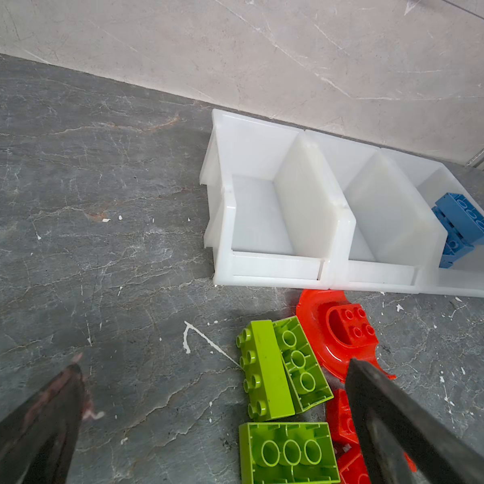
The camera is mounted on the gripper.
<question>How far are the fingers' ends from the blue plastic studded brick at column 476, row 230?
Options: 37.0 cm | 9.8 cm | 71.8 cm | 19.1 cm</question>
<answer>37.0 cm</answer>
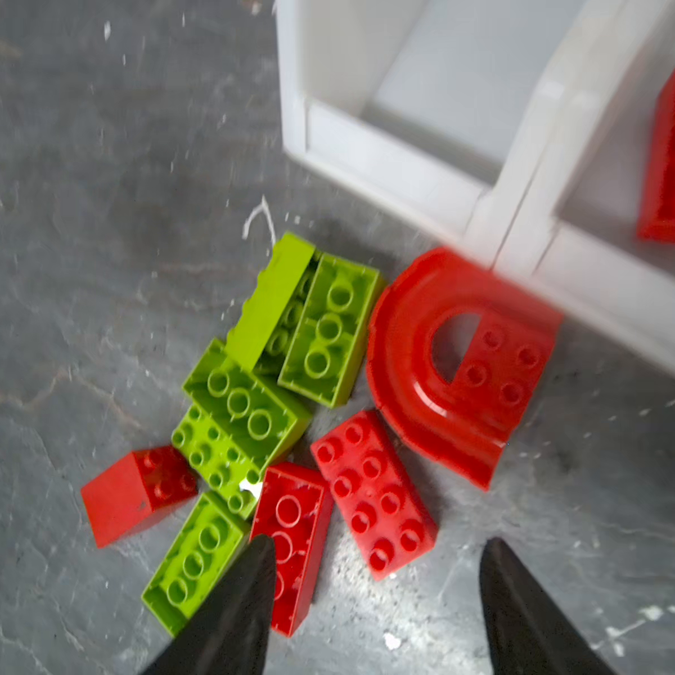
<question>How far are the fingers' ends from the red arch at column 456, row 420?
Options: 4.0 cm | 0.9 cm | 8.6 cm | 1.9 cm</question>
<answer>8.6 cm</answer>
